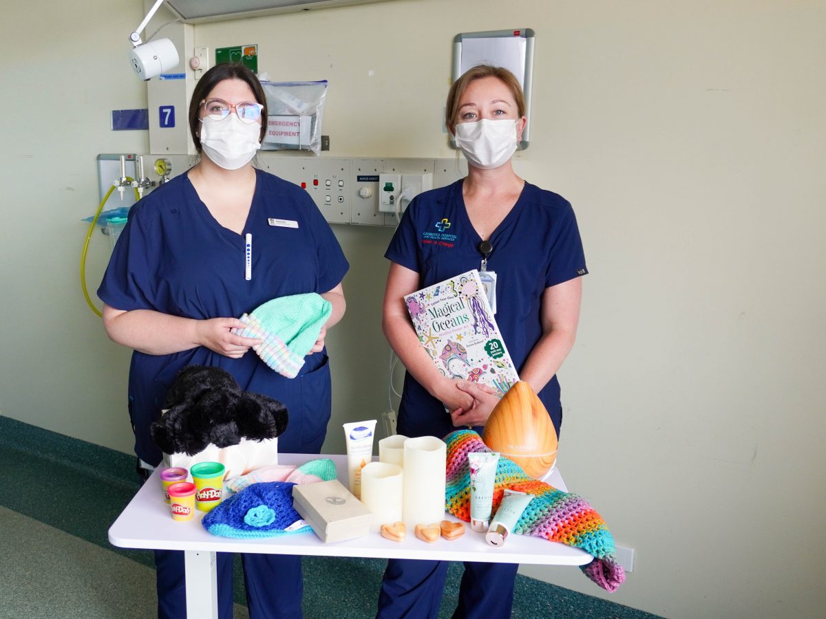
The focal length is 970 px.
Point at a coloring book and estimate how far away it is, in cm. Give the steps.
Pixel: (462, 331)
Edges: (429, 287), (504, 393)
Size in the image = √((504 − 429)² + (393 − 287)²) = 130 px
Real size ≈ 26.8 cm
Distance from the camera = focal length × real size / size in the image = 970 × 26.8 / 130 = 200.0 cm
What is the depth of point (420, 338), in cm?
207.2
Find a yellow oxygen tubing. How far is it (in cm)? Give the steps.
Pixel: (87, 249)
Edges: (88, 305), (113, 185)
Size in the image = √((113 − 88)² + (305 − 185)²) = 123 px
Real size ≈ 39.1 cm
Distance from the camera = focal length × real size / size in the image = 970 × 39.1 / 123 = 308.3 cm
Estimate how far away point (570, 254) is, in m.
2.030
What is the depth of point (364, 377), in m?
2.773
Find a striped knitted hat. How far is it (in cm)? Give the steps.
Pixel: (286, 329)
Edges: (257, 353), (323, 300)
Size in the image = √((323 − 257)² + (353 − 300)²) = 85 px
Real size ≈ 17.1 cm
Distance from the camera = focal length × real size / size in the image = 970 × 17.1 / 85 = 195.1 cm
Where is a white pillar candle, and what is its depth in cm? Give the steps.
Pixel: (424, 480)
Edges: (422, 523), (426, 437)
Size in the image = √((426 − 422)² + (523 − 437)²) = 86 px
Real size ≈ 14.3 cm
Distance from the camera = focal length × real size / size in the image = 970 × 14.3 / 86 = 161.3 cm
